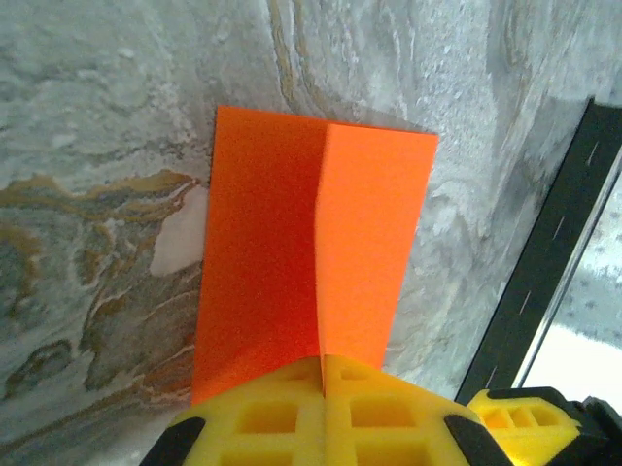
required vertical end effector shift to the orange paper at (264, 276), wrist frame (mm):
up: 29
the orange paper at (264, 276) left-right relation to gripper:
left
